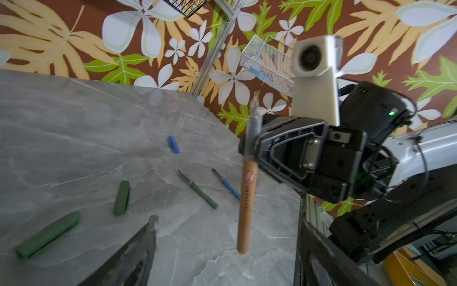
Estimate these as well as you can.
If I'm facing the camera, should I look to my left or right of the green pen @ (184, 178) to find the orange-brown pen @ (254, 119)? left
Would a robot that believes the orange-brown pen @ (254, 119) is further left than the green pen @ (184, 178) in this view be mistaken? yes
